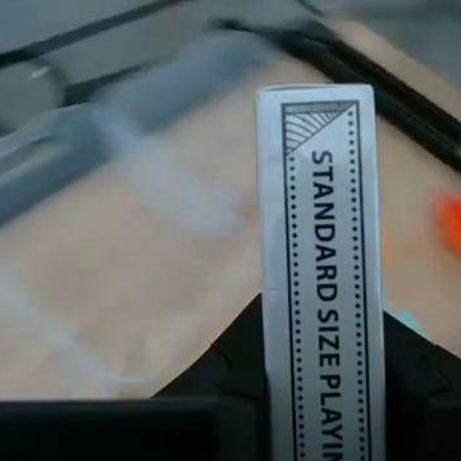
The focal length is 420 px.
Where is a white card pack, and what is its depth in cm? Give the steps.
Location: (318, 187)
Edges: (264, 275), (379, 271)
Size in the image = √((379 − 264)² + (275 − 271)²) = 115 px
Actual size ≈ 1.8 cm
Distance = focal length × actual size ÷ size in the image = 420 × 1.8 ÷ 115 = 6.6 cm
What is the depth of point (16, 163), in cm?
31.2
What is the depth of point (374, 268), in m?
0.066
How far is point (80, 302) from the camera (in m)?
0.326
